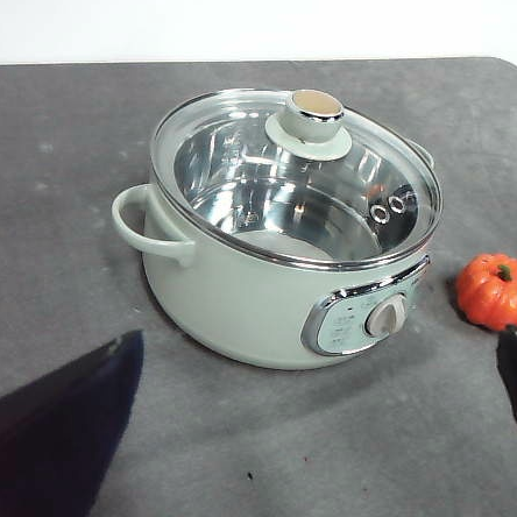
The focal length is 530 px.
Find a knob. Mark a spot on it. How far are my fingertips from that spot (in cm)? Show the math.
Where the fingertips would meet: at (322, 345), depth ≈ 13.3 cm
Knob: at (386, 319), depth ≈ 39.7 cm
Ahead = object depth - fingertip depth = 39.7 - 13.3 = 26.4 cm
Right of the fingertips ≈ 4.8 cm
Down from the fingertips ≈ 3.4 cm
Total distance = √(ahead² + right² + down²) = √(26.4² + 4.8² + 3.4²) = 27.0 cm
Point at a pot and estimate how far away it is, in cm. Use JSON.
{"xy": [292, 211], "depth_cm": 54.8}
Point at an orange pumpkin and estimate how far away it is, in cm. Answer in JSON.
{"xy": [498, 295], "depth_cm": 50.8}
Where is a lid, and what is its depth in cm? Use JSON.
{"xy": [310, 150], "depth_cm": 40.0}
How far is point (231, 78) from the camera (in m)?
0.832
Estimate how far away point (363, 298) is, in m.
0.372
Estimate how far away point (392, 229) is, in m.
0.490
